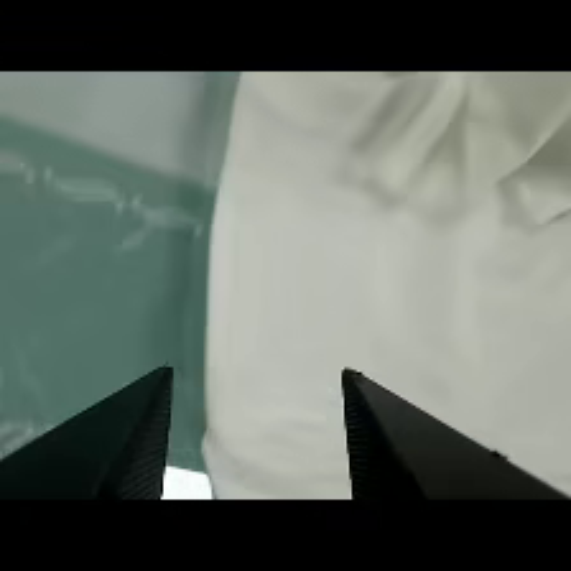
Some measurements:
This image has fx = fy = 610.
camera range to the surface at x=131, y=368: 28.2 centimetres
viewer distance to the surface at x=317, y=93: 28.0 centimetres
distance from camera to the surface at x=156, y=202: 26.5 centimetres
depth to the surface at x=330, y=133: 28.7 centimetres
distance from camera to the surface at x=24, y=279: 25.5 centimetres
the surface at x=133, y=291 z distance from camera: 27.2 centimetres
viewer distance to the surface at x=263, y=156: 27.8 centimetres
